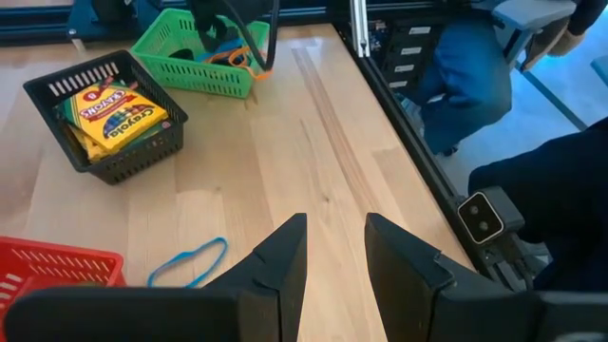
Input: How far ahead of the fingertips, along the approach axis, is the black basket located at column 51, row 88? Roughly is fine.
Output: about 26 centimetres
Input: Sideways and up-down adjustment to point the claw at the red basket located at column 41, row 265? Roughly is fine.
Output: left by 23 centimetres, then down by 10 centimetres
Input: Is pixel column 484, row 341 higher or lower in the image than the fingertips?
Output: lower
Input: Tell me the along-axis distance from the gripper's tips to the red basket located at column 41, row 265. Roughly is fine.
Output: about 11 centimetres
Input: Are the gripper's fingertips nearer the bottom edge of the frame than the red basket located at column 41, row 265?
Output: no
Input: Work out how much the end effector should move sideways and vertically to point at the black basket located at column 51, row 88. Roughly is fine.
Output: left by 30 centimetres, then up by 3 centimetres
